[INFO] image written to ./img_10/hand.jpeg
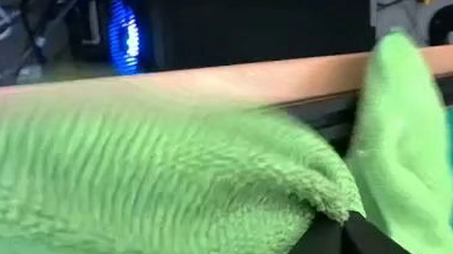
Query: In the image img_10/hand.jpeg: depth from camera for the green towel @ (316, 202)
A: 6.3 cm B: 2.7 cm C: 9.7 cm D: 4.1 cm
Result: C
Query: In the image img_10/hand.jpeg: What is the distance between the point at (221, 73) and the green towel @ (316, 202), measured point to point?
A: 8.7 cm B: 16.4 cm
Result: A
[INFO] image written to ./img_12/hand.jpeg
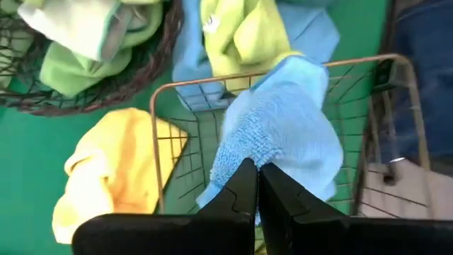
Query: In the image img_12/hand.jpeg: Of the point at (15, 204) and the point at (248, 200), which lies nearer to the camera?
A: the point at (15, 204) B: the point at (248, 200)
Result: B
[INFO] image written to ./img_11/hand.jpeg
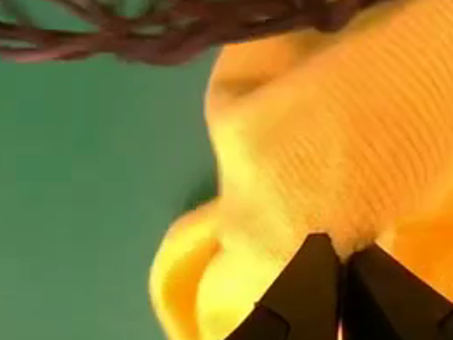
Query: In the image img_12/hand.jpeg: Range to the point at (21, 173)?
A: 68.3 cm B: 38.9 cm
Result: B
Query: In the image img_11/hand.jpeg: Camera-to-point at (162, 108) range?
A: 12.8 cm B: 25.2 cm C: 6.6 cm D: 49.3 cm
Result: B
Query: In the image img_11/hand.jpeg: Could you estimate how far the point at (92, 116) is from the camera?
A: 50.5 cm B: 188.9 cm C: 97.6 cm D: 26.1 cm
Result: D
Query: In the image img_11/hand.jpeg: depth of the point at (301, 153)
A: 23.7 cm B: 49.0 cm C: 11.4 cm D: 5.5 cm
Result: C
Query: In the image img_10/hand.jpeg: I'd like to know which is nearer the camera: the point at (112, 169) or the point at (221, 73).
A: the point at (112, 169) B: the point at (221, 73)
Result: A
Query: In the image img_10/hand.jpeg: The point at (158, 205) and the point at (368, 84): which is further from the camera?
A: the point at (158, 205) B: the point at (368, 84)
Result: B
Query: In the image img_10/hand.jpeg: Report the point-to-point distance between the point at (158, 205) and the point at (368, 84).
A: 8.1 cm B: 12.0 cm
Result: B
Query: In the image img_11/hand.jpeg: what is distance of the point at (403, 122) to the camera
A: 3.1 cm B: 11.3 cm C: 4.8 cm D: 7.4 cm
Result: B
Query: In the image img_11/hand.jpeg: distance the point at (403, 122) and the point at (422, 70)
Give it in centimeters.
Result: 1.1 cm
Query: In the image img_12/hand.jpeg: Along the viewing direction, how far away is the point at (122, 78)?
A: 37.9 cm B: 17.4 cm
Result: A
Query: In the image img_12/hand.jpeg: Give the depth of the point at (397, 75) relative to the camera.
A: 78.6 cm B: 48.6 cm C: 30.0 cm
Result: C
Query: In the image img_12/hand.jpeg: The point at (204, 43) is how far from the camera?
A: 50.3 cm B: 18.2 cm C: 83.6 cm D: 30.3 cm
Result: D
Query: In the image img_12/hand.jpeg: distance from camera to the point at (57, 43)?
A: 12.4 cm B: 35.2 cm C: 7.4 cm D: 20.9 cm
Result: B
